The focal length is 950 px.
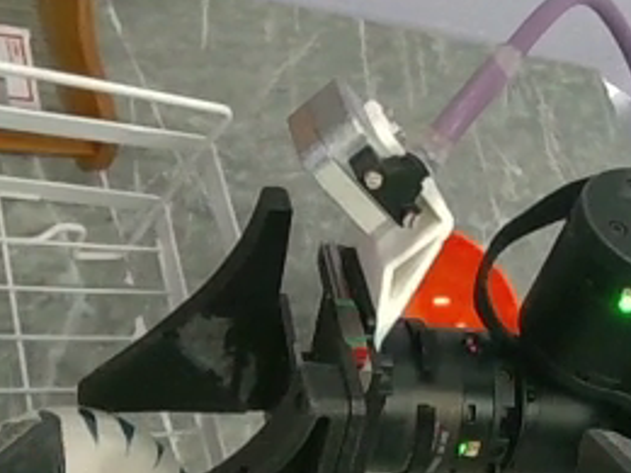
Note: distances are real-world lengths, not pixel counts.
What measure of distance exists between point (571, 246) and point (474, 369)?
6.0 cm

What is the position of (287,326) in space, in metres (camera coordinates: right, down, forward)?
(-0.011, 0.037, 0.386)

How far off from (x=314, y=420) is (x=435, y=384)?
0.255 feet

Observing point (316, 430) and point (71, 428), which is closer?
point (316, 430)

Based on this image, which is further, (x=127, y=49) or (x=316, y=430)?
(x=127, y=49)

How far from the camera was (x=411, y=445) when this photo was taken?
333mm

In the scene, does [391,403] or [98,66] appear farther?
[98,66]

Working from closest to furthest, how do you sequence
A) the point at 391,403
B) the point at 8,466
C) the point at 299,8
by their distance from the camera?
1. the point at 8,466
2. the point at 391,403
3. the point at 299,8

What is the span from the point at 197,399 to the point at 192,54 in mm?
342

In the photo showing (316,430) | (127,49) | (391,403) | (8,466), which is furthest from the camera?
(127,49)

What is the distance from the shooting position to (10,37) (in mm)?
563

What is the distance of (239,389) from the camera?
405mm

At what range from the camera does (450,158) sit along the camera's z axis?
0.788 meters

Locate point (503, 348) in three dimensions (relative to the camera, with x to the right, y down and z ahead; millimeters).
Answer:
(70, 42, 349)

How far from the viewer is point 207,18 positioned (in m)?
0.711

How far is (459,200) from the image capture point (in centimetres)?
76.6

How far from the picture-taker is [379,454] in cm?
33.4

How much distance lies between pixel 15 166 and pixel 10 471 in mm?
448

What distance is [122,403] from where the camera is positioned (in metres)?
0.400

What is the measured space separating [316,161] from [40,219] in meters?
0.287

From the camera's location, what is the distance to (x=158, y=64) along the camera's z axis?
0.659m

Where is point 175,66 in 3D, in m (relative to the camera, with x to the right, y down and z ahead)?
(-0.096, -0.115, 0.667)

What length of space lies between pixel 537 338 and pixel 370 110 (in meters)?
0.098
